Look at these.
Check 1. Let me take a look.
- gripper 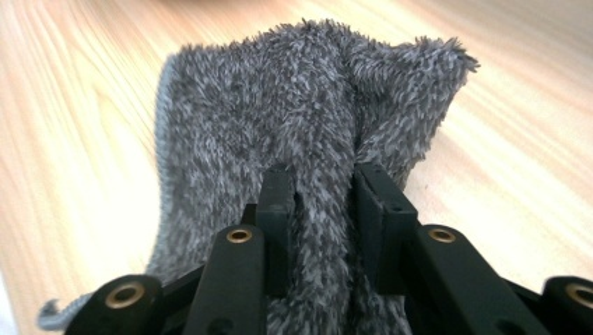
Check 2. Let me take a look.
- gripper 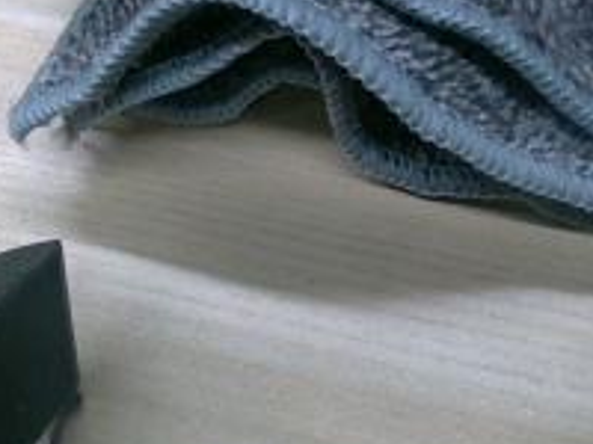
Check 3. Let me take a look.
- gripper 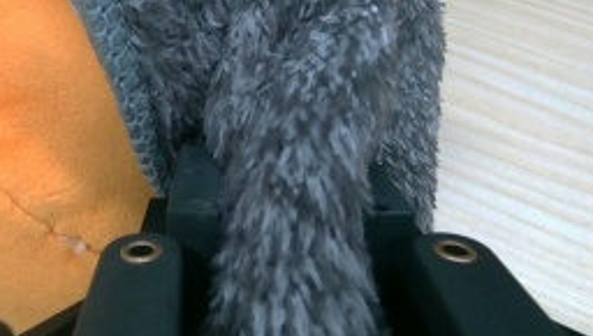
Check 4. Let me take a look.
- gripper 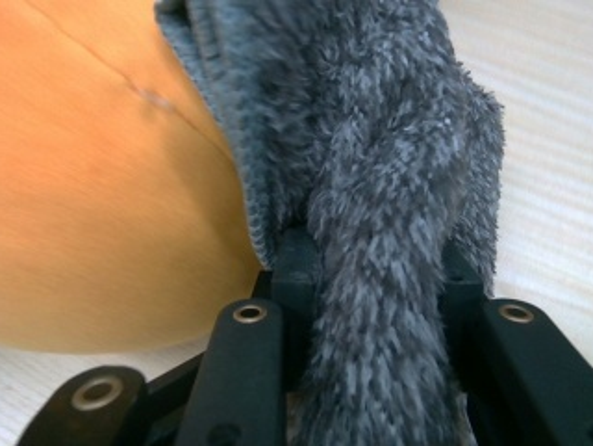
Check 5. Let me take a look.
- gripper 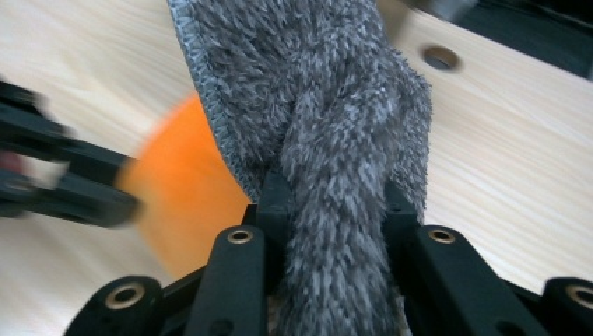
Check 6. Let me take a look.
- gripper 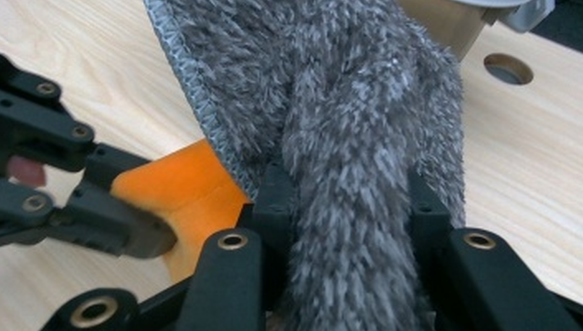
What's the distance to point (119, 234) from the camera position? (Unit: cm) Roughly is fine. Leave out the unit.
12
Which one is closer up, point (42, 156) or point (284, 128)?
point (284, 128)
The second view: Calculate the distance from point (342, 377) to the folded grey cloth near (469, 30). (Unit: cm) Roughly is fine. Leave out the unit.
5
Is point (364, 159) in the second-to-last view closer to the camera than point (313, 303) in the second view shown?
Yes
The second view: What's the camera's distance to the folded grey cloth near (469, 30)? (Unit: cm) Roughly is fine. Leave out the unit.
9
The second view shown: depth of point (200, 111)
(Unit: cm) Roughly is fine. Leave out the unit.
11
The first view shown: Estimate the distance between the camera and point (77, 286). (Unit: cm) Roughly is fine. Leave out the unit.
12
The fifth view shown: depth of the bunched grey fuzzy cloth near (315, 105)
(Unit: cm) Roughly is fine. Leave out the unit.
9
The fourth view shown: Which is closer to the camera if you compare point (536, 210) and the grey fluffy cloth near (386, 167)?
grey fluffy cloth near (386, 167)
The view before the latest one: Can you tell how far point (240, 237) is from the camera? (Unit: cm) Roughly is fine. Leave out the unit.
7
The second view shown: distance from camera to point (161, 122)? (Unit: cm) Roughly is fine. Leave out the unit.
12
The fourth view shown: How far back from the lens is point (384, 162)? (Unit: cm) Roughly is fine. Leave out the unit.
8
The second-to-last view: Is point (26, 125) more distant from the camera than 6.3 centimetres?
Yes
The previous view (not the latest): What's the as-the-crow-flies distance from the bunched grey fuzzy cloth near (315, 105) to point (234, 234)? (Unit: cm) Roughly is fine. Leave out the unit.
5
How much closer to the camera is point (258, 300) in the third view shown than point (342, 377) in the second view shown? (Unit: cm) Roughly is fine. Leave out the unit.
3
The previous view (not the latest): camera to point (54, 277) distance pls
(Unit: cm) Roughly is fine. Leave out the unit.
19
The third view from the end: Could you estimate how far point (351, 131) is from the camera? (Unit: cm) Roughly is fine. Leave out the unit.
9
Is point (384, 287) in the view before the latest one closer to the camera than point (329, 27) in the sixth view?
Yes
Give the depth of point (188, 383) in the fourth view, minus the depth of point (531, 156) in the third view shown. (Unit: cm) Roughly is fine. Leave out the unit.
-15
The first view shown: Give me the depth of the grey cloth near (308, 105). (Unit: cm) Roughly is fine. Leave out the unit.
12
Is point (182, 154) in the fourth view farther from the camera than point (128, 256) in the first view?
No
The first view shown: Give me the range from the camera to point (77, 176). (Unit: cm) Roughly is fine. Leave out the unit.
14
